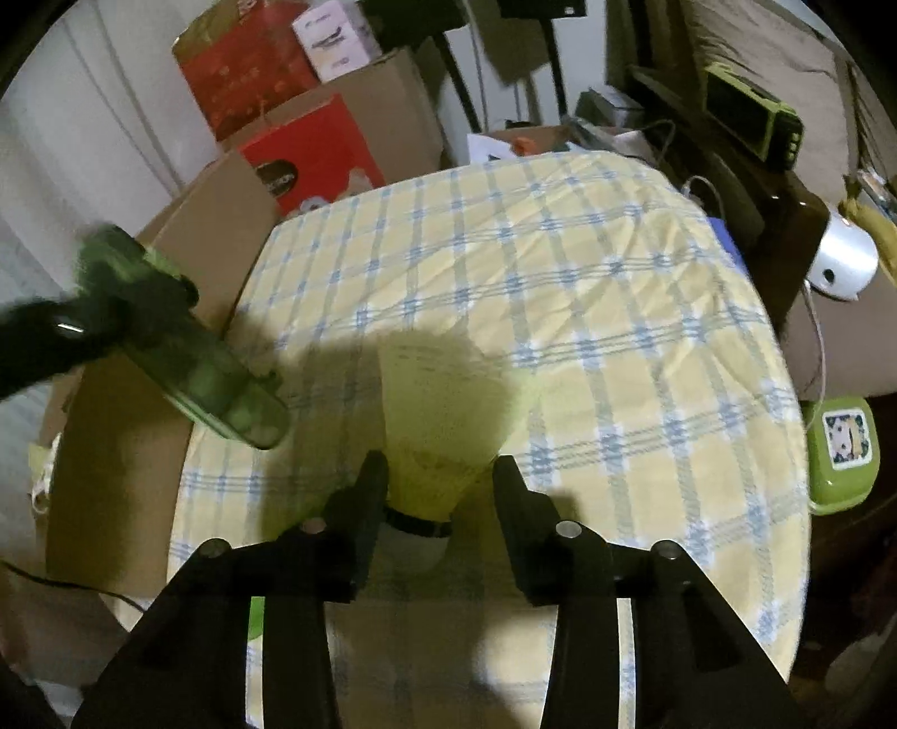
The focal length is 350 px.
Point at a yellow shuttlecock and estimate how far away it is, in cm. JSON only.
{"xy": [438, 427], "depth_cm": 10.3}
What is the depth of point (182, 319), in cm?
8.1
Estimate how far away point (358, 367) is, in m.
0.18
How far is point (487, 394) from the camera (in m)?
0.10
